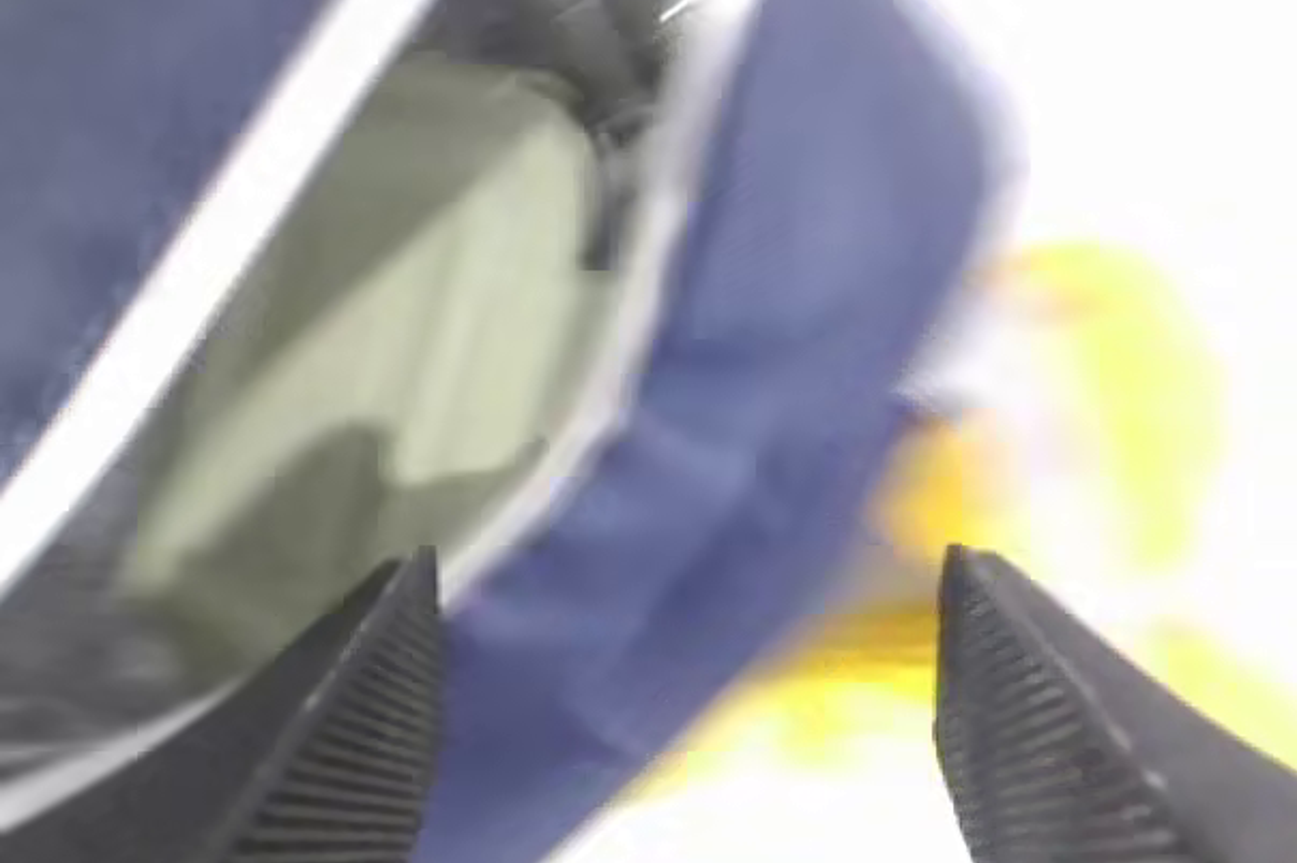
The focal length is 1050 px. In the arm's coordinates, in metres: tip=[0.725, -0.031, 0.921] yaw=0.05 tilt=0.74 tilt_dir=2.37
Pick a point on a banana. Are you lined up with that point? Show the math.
Banana: at (1117, 421)
Where the gripper would land if it went straight down: (964, 567)
Offset right in the image: about 0.031 m
Offset up in the image: about 0.030 m
Image right, in the arm's axes = (cos(yaw), sin(yaw)) = (cos(0.05), sin(0.05)) = (0.999, 0.050)
Image up, in the arm's axes = (-sin(yaw), cos(yaw)) = (-0.050, 0.999)
Move = offset right * image right + offset up * image up = 0.031 * (0.999, 0.050) + 0.030 * (-0.050, 0.999) = (0.029, 0.032) m
New position = tip + move = (0.725, -0.031) + (0.029, 0.032) = (0.754, 0.001) m
Distance to move = sqrt(0.029^2 + 0.032^2) = 0.043 m
Lined up (within 0.02 m)? 0.043 >= 0.02, so no
